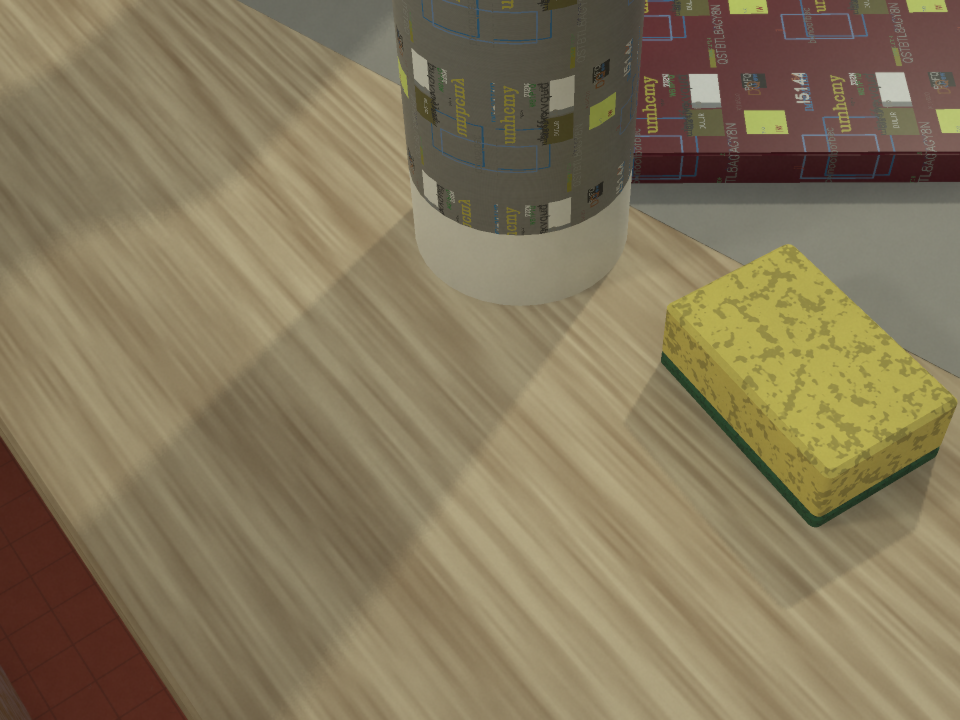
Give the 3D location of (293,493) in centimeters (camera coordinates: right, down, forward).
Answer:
(-6.7, 4.8, 48.9)

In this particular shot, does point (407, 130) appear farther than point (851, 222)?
No

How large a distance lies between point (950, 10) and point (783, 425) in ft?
0.869

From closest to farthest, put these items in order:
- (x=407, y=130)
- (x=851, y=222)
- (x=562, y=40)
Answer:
(x=562, y=40) → (x=407, y=130) → (x=851, y=222)

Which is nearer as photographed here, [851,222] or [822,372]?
[822,372]

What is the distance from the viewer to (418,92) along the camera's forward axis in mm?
480

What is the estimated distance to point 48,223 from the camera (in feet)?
1.896

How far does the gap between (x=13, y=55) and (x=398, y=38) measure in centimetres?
26.0

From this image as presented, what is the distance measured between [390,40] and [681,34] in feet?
0.446

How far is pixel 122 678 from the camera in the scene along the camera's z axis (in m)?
1.300

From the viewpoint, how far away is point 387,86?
626 millimetres

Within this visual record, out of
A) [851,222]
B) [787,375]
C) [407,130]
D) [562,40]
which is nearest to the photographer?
[562,40]

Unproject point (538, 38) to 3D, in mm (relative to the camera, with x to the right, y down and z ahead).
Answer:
(19, -103, 439)

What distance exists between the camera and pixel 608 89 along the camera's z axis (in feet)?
1.544

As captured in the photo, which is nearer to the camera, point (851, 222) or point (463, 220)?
point (463, 220)

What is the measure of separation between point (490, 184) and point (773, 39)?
193mm

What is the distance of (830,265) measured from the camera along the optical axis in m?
0.549

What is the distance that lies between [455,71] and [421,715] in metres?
0.210

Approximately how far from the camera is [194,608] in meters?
0.462

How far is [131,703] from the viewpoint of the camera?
1.284 meters

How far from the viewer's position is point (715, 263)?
1.811 ft

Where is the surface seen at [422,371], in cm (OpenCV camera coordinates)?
(-2.2, 0.4, 52.2)
